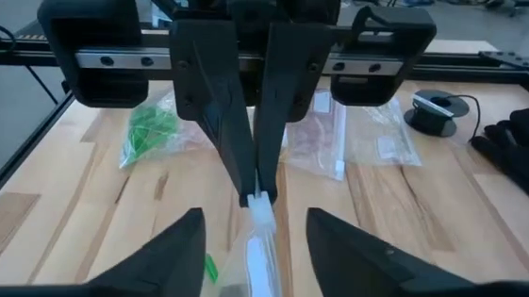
- Going 46 cm along the direction the fingers point: short of the black spool still? Answer yes or no.
- no
- In the direction the gripper is pointing, how far off is the black glove located at (508, 146)?
- 25.6 cm
- How far is the black glove located at (508, 146) displaced sideways from the gripper fingers?
- right 32.4 cm
